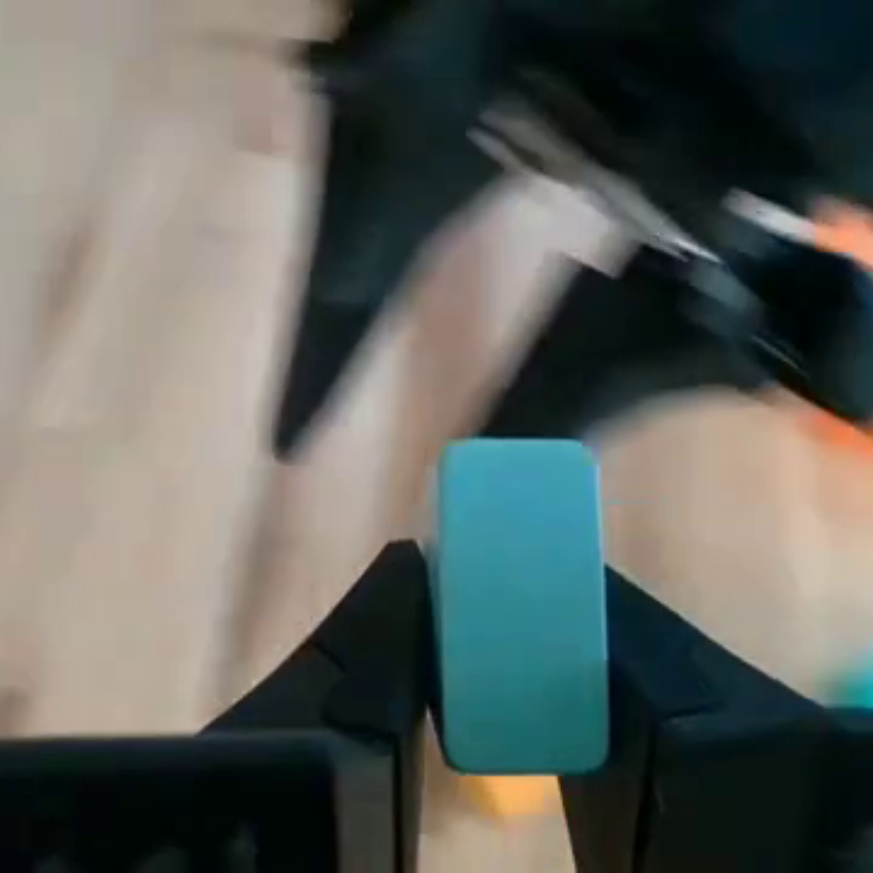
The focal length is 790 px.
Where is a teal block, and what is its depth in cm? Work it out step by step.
Location: (520, 508)
Edge pixels: (512, 440), (526, 772)
Size in the image = sqrt((526 - 512)^2 + (772 - 440)^2) = 332 px
True size ≈ 3.1 cm
Depth = focal length * true size / size in the image = 790 * 3.1 / 332 = 7.4 cm
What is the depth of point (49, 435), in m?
0.292
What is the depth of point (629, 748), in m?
0.065
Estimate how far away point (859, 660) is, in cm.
30.6
